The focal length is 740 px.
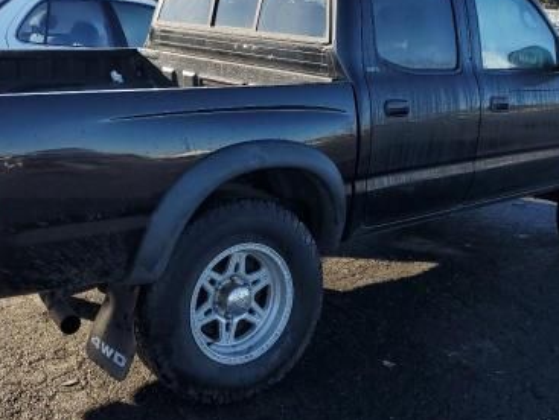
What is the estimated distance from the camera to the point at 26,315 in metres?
3.98

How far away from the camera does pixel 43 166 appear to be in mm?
2509

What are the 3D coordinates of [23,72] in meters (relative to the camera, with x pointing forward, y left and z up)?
(4.40, 1.58, 0.85)

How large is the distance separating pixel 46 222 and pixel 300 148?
4.00ft

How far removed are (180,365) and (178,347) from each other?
80 mm

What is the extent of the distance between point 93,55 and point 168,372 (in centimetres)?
240

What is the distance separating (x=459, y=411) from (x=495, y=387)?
344 mm

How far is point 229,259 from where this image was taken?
129 inches

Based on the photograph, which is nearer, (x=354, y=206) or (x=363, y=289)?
(x=354, y=206)

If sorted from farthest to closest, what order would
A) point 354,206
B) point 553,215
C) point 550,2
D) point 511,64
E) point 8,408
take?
point 550,2, point 553,215, point 511,64, point 354,206, point 8,408

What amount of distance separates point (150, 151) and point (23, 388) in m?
1.30

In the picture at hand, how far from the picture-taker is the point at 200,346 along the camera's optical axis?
3.18 metres

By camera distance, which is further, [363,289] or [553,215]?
[553,215]

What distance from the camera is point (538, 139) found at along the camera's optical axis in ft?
15.8

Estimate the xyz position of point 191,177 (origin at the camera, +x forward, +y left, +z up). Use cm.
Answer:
(292, 35, 13)

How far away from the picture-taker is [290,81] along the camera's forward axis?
385 centimetres

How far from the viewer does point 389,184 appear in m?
3.90

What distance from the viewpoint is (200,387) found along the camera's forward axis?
319cm

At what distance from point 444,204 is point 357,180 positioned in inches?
33.8

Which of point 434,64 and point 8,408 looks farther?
point 434,64

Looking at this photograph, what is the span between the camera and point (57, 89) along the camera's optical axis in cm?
445

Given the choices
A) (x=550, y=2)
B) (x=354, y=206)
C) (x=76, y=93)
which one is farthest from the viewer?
(x=550, y=2)

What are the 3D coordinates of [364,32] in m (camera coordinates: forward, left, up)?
(3.73, -0.43, 0.91)
